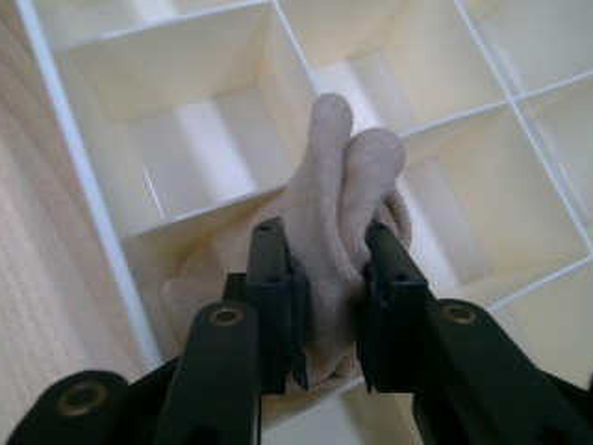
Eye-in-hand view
1. I need to know: is pixel (480, 247) nearer the camera than the folded beige cloth near (345, 175) is? Reply YES or NO.
NO
2. I need to know: is pixel (551, 186) nearer the camera than pixel (493, 342) is? Reply YES or NO.
NO
3. I need to know: is pixel (12, 216) nearer the camera than pixel (236, 295) is? Reply YES or NO.
NO
4. For this image, determine the depth of pixel (401, 19).
About 0.168 metres
5. Estimate the distance from the camera to pixel (434, 80).
About 0.165 metres
6. Report the point-to-point distance between pixel (480, 247) and the folded beige cloth near (345, 175).
About 0.114 metres
